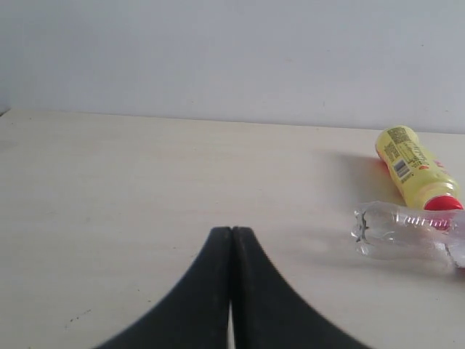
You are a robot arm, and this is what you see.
Query: Figure out whether the yellow bottle at column 413, row 166 lies left or right of the hand. Tell me briefly.
Result: My answer: right.
Query: Along the approach axis, how far is the yellow bottle at column 413, row 166 ahead of the jaws? Round it. Tell me briefly.
Result: 35 centimetres from the fingertips.
